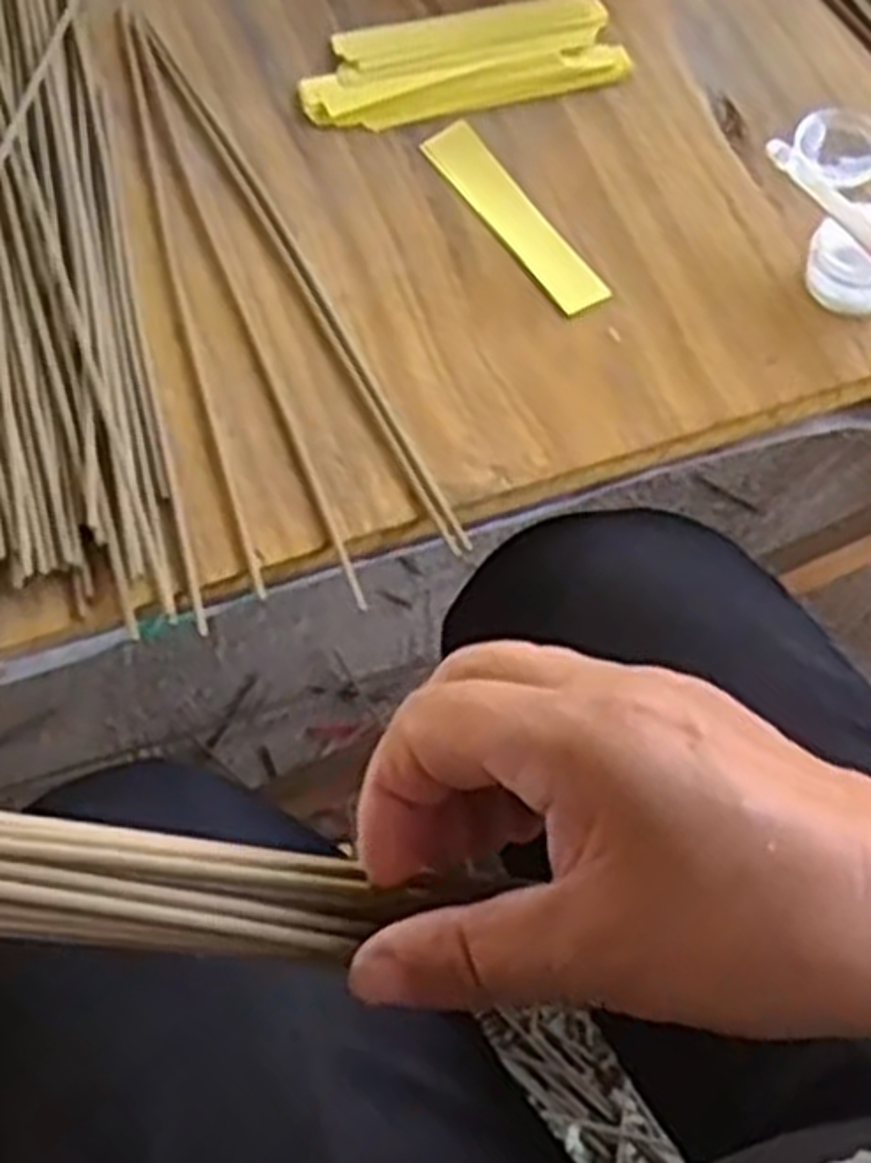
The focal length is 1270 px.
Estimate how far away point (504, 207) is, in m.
0.518
